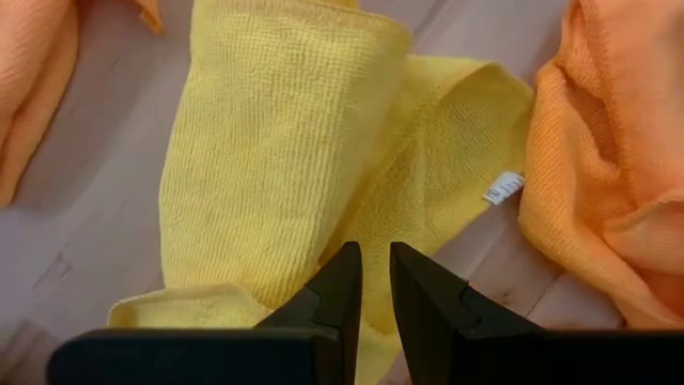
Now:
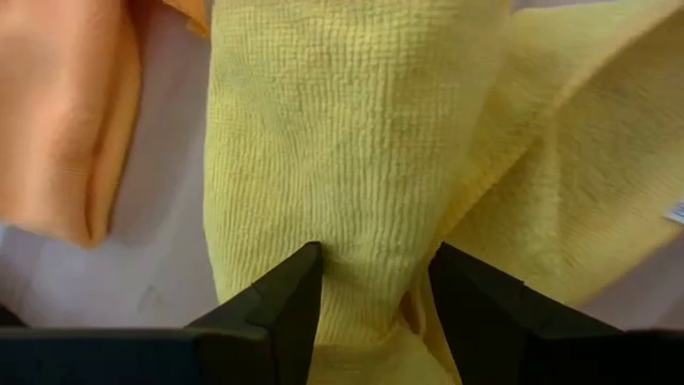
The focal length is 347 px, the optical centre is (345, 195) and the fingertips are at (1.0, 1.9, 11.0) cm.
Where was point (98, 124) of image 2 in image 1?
[28, 90]
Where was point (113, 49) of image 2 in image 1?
[59, 22]
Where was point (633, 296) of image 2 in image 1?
[461, 247]
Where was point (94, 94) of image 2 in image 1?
[32, 58]
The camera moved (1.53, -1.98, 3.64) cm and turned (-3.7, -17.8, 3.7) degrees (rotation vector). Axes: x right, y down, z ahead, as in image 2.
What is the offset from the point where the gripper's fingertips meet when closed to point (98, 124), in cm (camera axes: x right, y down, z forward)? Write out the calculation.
In image 1: (28, 90)
Lens distortion: small
With the camera's turn undone = (28, 90) rotated by (3.7, 17.8, -3.7) degrees = (177, 102)
Parallax in x = 177 - 98 = 79 px
Pixels from centre = 177 - 345 = -168 px
Depth = (focal length * move right - pixels from centre * move ahead) / parallax = (347 * 1.53 - (-168) * 3.64) / 79 = (530.91 - (-611.52)) / 79 = 1142.43 / 79 = 14.5 cm
Right of the camera = (x - centre x) * depth / focal length = (98 - 345) * 14.5 / 347 = -10.3 cm
Down from the camera = (y - centre y) * depth / focal length = (124 - 195) * 14.5 / 347 = -3.0 cm
From the fingertips = (right, down, depth) - fingertips = (-10.3, -3.0, 14.5) - (1.0, 1.9, 11.0) = (-11.3, -4.9, 3.5) cm
Would closing now pinch that exact spot? no
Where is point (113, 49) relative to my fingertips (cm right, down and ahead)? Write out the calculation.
In image 1: (59, 22)
Lens distortion: small
With the camera's turn undone = (59, 22) rotated by (3.7, 17.8, -3.7) degrees = (193, 40)
Parallax in x = 193 - 113 = 80 px
Pixels from centre = 193 - 345 = -152 px
Depth = (focal length * move right - pixels from centre * move ahead) / parallax = (347 * 1.53 - (-152) * 3.64) / 80 = (530.91 - (-553.28)) / 80 = 1084.19 / 80 = 13.6 cm
Right of the camera = (x - centre x) * depth / focal length = (113 - 345) * 13.6 / 347 = -9.1 cm
Down from the camera = (y - centre y) * depth / focal length = (49 - 195) * 13.6 / 347 = -5.7 cm
From the fingertips = (right, down, depth) - fingertips = (-9.1, -5.7, 13.6) - (1.0, 1.9, 11.0) = (-10.1, -7.6, 2.6) cm
Would closing now pinch that exact spot? no
